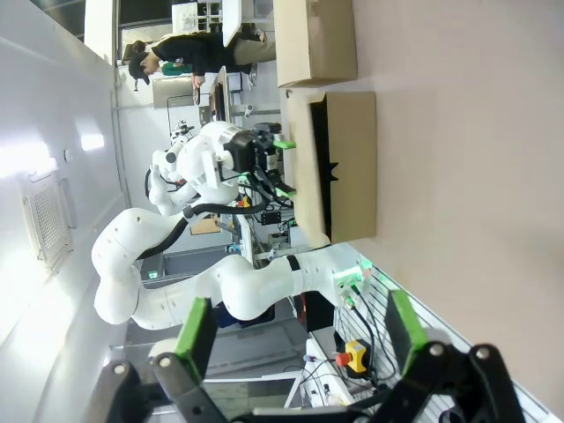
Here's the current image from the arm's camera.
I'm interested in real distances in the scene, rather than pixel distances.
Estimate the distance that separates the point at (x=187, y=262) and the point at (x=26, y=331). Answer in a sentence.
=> The distance of the point at (x=187, y=262) from the point at (x=26, y=331) is about 134.4 in.
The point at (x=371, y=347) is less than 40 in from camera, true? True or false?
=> True
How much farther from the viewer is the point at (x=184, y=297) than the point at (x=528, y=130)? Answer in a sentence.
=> From the camera, the point at (x=184, y=297) is more distant than the point at (x=528, y=130) by 21.4 in.
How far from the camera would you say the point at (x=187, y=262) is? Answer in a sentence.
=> The estimated depth of the point at (x=187, y=262) from the camera is 198.0 in.
